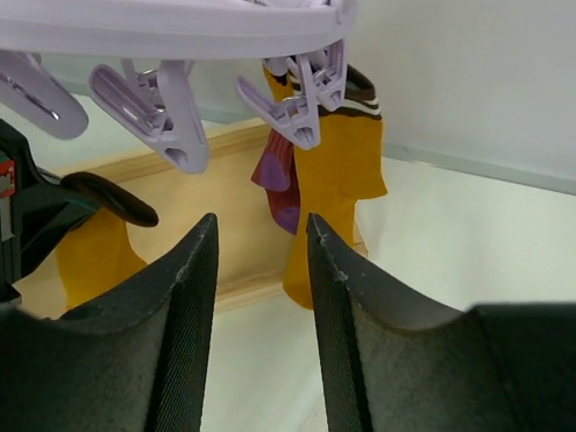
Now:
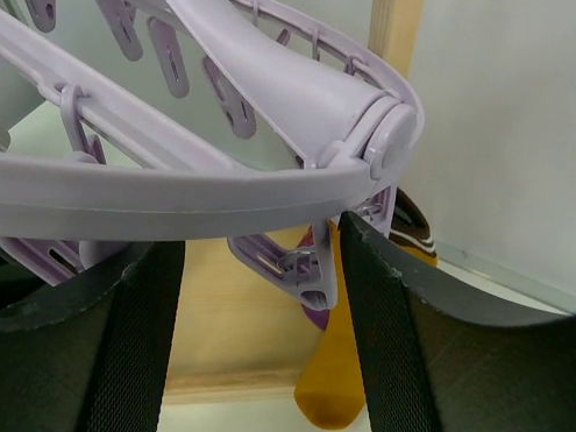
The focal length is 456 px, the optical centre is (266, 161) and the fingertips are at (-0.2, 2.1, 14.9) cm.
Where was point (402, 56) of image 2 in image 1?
out of view
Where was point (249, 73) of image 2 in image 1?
out of view
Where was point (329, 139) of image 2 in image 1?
out of view
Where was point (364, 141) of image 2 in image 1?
out of view
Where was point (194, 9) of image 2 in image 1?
out of view
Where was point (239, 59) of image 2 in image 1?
out of view
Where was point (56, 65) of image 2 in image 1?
out of view
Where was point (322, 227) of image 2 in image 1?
[308, 68]
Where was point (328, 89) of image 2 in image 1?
out of view
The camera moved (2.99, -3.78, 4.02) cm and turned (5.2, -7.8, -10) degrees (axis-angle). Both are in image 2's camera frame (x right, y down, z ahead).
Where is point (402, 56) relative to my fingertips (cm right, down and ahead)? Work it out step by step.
Match in image 1: out of view, so can't triangulate
Depth by eye: about 26.7 cm
Right of the camera = (x - centre x) * depth / focal length = (402 - 266) * 26.7 / 456 = 8.0 cm
Down from the camera = (y - centre y) * depth / focal length = (56 - 161) * 26.7 / 456 = -6.1 cm
From the fingertips = (right, down, depth) - fingertips = (8.0, -6.1, 26.7) - (-0.2, 2.1, 14.9) = (8.2, -8.2, 11.8) cm
Would closing now pinch that exact spot? no
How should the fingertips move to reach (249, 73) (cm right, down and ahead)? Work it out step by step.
Match in image 1: out of view, so can't triangulate
Depth by eye: about 15.0 cm
Right of the camera = (x - centre x) * depth / focal length = (249 - 266) * 15.0 / 456 = -0.6 cm
Down from the camera = (y - centre y) * depth / focal length = (73 - 161) * 15.0 / 456 = -2.9 cm
From the fingertips = (right, down, depth) - fingertips = (-0.6, -2.9, 15.0) - (-0.2, 2.1, 14.9) = (-0.4, -5.0, 0.1) cm
Would closing now pinch that exact spot? no
